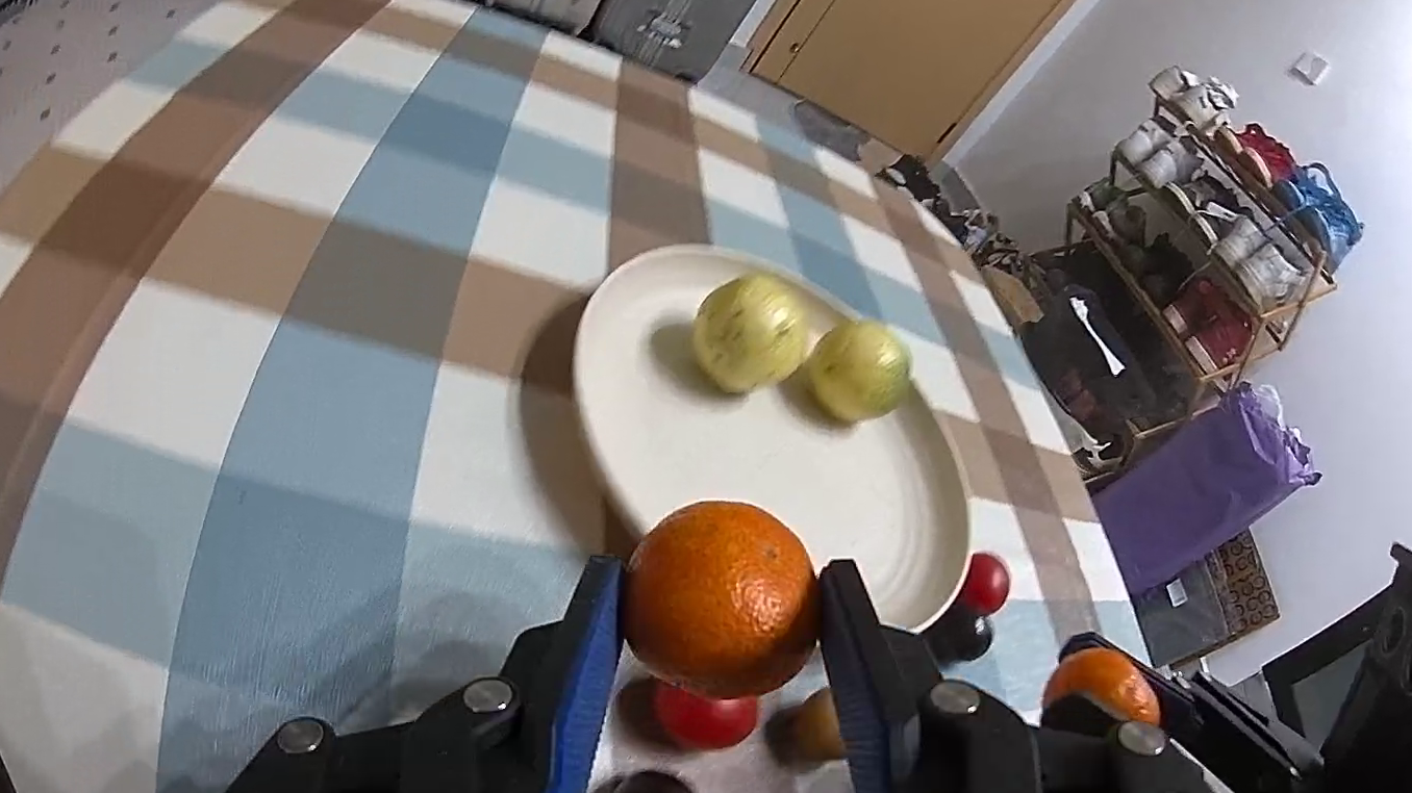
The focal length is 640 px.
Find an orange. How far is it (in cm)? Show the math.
Pixel: (719, 585)
Edges: (624, 599), (817, 599)
Apparent size = 817 − 624 = 193 px
Actual size ≈ 3.6 cm
Distance = focal length × actual size / apparent size = 640 × 3.6 / 193 = 11.9 cm
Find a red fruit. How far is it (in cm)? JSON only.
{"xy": [701, 721], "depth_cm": 16.6}
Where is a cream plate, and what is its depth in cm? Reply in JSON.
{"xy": [875, 491], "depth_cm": 29.9}
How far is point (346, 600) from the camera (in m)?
0.154
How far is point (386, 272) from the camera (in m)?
0.231
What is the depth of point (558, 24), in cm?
142.2
